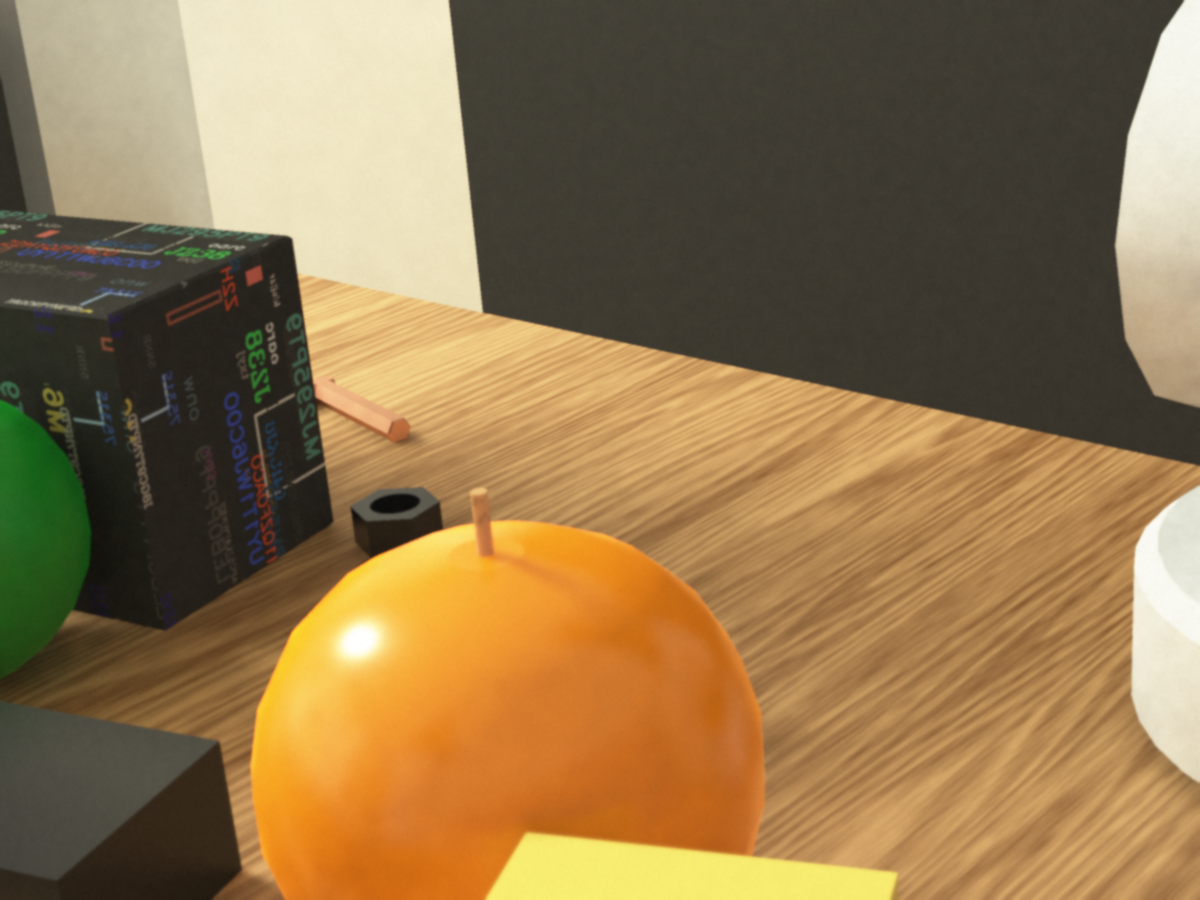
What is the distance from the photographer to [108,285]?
1.438 feet

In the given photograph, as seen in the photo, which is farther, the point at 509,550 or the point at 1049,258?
the point at 1049,258

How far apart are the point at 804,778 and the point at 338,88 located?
2449 millimetres

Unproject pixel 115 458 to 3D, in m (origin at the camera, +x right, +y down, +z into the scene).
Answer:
(-0.107, 0.002, 0.432)

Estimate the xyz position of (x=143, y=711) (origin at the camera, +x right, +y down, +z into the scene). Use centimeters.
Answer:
(-9.6, 5.5, 41.1)

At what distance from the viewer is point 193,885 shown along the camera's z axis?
0.34m

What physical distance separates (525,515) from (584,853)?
23.4cm

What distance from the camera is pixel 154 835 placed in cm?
32.8

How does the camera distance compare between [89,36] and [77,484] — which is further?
[89,36]

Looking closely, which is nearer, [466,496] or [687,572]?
[687,572]

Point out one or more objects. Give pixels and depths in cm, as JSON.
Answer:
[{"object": "hex key", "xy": [360, 410], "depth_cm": 55.5}]

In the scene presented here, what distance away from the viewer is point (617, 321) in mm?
892

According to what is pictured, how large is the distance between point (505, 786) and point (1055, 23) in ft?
1.64

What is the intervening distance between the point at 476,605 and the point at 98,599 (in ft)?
0.65

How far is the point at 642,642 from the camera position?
282 millimetres

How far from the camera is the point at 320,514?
489 mm

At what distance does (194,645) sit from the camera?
438mm

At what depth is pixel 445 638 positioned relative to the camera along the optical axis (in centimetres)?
27.8
